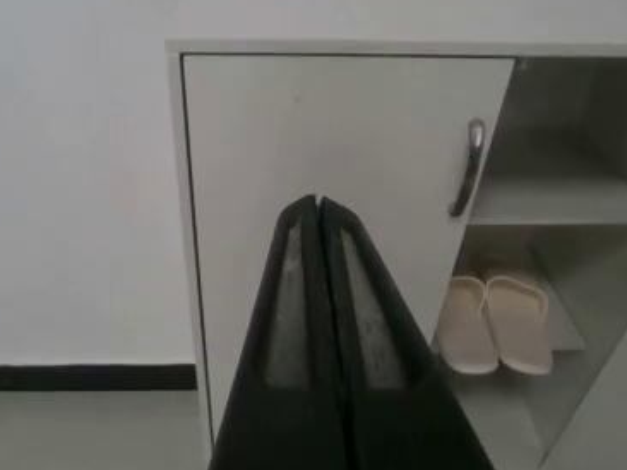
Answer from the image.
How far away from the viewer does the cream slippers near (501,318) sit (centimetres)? 67.9 centimetres or so.
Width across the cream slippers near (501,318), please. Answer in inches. About 2.8 inches.
